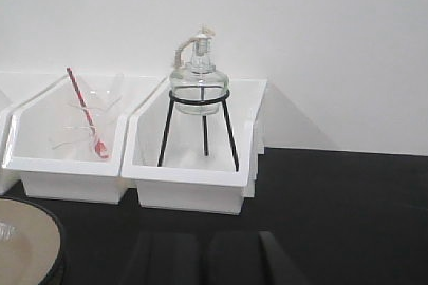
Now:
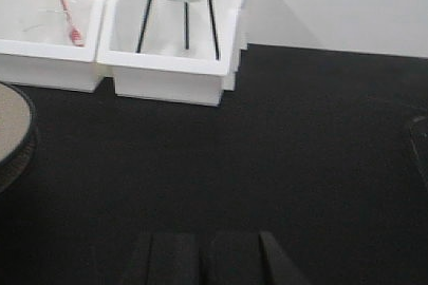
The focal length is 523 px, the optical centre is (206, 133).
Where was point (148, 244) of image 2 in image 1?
on the gripper
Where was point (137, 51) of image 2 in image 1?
[159, 163]
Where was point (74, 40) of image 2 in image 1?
[99, 152]
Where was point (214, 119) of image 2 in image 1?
[236, 229]
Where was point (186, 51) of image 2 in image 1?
[206, 157]
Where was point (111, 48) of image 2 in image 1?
[135, 162]
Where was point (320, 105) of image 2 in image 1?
[340, 209]
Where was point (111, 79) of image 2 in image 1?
[135, 190]
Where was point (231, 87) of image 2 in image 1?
[251, 194]
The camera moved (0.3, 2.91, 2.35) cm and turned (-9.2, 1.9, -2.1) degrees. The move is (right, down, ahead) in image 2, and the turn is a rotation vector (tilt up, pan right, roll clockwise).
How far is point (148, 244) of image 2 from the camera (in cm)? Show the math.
Same point in image 1: it moves with the camera, so can't triangulate
Depth ≈ 11.0 cm
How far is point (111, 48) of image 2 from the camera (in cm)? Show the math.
Same point in image 1: (135, 162)
Lens distortion: small
Without the rotation = (135, 162) rotated by (9.2, -1.9, 2.1) degrees = (117, 75)
Shift in y = 75 - 48 = 27 px
Pixels from centre = 75 - 133 = -58 px
Depth = (focal length × move down - pixels from centre × move ahead) / shift = (523 × 2.91 - (-58) × 2.35) / 27 = (1521.93 - (-136.3)) / 27 = 1658.23 / 27 = 61.4 cm
